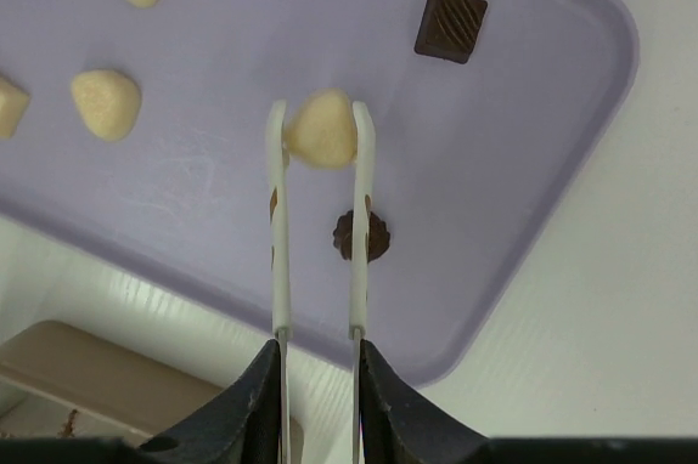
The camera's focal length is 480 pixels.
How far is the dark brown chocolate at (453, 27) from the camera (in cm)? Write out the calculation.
True size ≈ 2.6 cm
Opposite edges: (422, 19), (478, 34)
Apparent size = sqrt((478 - 422)^2 + (34 - 19)^2) = 58 px
Distance = focal length * true size / apparent size = 480 * 2.6 / 58 = 21.5 cm
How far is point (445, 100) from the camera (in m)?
0.236
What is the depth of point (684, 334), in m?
0.273
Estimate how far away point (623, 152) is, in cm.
24.2
